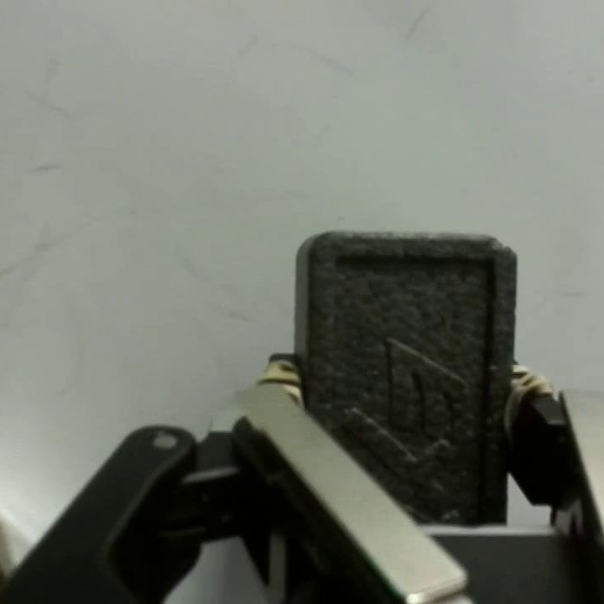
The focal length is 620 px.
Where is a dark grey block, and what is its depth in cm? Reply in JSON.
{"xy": [406, 296], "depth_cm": 14.1}
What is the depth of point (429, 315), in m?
0.142
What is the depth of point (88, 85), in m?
0.196
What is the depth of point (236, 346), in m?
0.213
